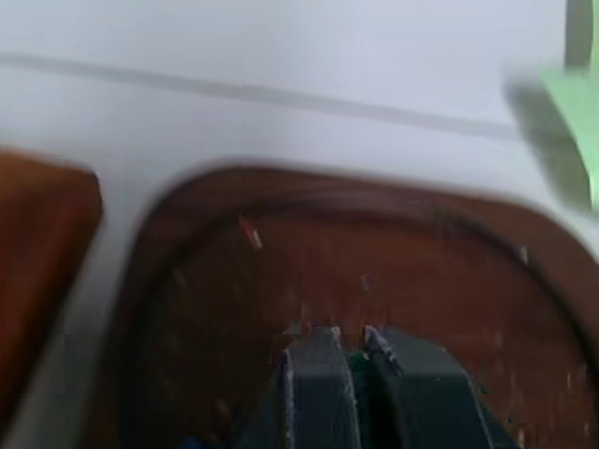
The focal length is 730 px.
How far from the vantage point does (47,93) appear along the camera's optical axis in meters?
0.170

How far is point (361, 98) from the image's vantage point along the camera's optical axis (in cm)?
18.5

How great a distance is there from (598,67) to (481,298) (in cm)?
8.4

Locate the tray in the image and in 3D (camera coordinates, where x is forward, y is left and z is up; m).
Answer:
(540, 324), at (0.142, -0.046, -0.019)

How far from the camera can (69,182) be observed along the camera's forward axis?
0.140m

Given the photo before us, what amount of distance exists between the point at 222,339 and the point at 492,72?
4.32 inches

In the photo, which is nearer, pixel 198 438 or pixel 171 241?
pixel 198 438

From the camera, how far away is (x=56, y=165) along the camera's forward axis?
0.467ft

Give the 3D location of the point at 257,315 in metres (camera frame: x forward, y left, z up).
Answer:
(0.134, 0.008, -0.017)

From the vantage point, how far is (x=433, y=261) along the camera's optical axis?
0.147 metres

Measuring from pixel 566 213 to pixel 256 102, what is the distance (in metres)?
0.075

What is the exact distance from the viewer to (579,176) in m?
0.178

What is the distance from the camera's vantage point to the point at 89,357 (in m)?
0.130

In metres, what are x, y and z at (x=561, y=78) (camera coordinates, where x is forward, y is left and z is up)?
(0.183, -0.062, 0.034)

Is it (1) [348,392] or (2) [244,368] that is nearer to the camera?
(1) [348,392]

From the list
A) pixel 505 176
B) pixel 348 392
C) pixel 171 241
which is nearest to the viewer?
pixel 348 392

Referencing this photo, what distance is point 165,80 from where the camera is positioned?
0.586 ft
